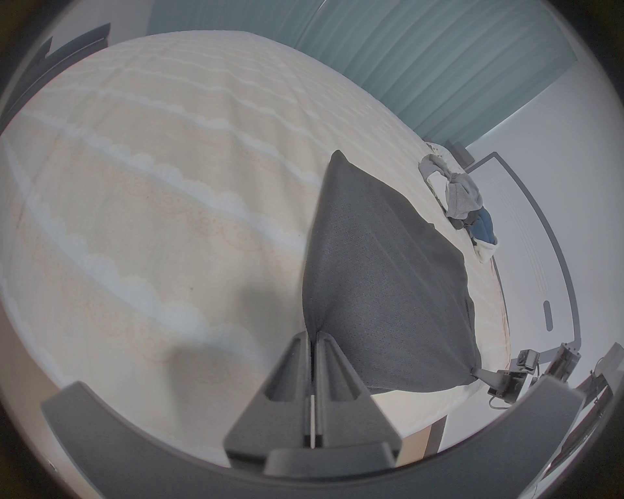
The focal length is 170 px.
Question: Work out whether pixel x=266, y=314 or pixel x=220, y=139 is the more distant one.
Answer: Pixel x=220, y=139

Question: Determine whether pixel x=352, y=226 or pixel x=217, y=390 is closer to the camera.
Answer: Pixel x=217, y=390

Question: Please verify whether the lens is less than 29 centimetres from pixel x=293, y=232. True or false?
Answer: True

